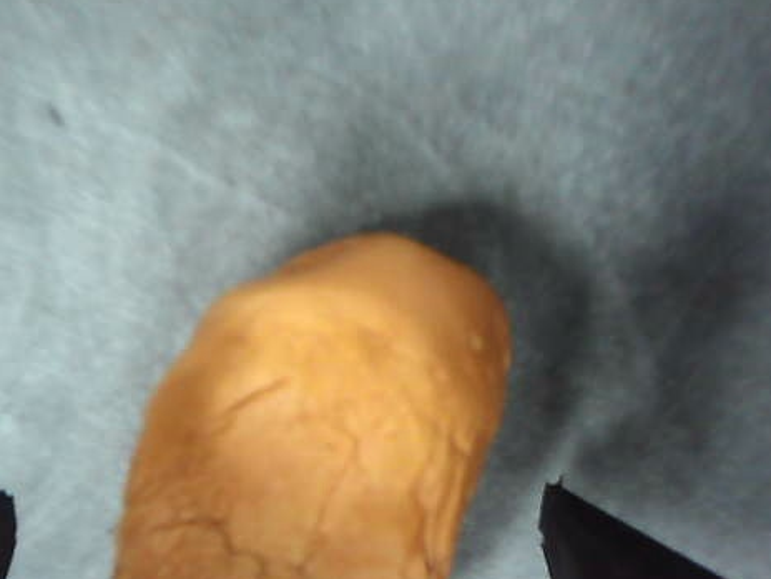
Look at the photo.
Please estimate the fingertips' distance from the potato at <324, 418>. approximately 3 centimetres
